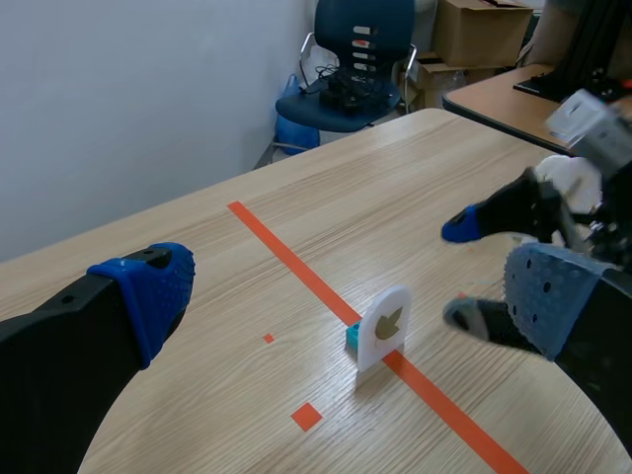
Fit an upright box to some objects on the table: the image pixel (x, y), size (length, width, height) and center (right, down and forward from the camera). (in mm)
1. white rounded plastic sign: [383, 328]; [56, 15, 83]; [61, 86, 349] mm

